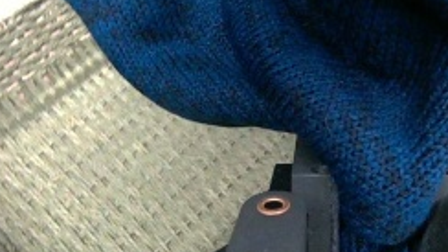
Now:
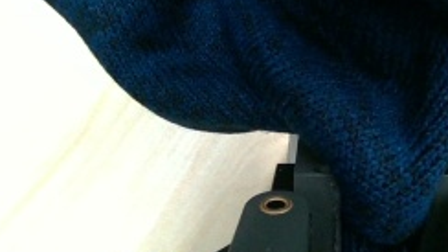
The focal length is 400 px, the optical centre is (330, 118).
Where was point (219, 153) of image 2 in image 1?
out of view
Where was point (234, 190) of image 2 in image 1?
out of view
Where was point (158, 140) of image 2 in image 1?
out of view
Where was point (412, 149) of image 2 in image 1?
moved
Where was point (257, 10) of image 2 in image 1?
moved
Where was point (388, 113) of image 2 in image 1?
moved
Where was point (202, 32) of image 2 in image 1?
moved
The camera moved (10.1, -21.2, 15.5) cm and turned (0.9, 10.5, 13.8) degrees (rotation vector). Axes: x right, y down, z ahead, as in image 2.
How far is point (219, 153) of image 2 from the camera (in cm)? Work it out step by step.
Match in image 1: out of view, so can't triangulate
Depth by eye ≈ 28.6 cm
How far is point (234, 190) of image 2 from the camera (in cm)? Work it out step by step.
Match in image 1: out of view, so can't triangulate
Depth by eye ≈ 27.8 cm
